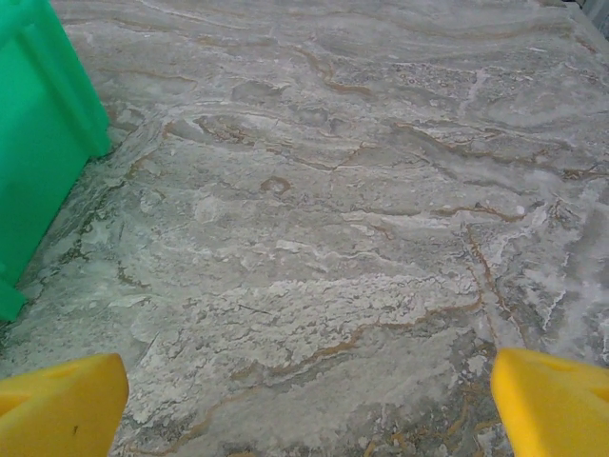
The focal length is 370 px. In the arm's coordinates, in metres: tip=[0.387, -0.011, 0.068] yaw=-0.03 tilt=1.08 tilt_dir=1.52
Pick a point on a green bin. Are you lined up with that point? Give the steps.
Green bin: at (53, 118)
Spot straight below the gripper: (306, 409)
Gap right in the picture ≈ -0.110 m
Gap up in the picture ≈ 0.110 m
Picture right, in the arm's axes = (cos(yaw), sin(yaw)) = (cos(-0.03), sin(-0.03)) = (1.000, -0.030)
Picture up, in the arm's axes = (-sin(yaw), cos(yaw)) = (0.030, 1.000)
Move = gap right × picture right + gap up × picture up = -0.110 × (1.000, -0.030) + 0.110 × (0.030, 1.000) = (-0.107, 0.113) m
Goal = tip + move = (0.387, -0.011) + (-0.107, 0.113) = (0.280, 0.102) m
Distance to move = √((-0.107)² + 0.113²) = 0.156 m
Lined up (within 0.02 m)? 0.156 ≥ 0.02, so no
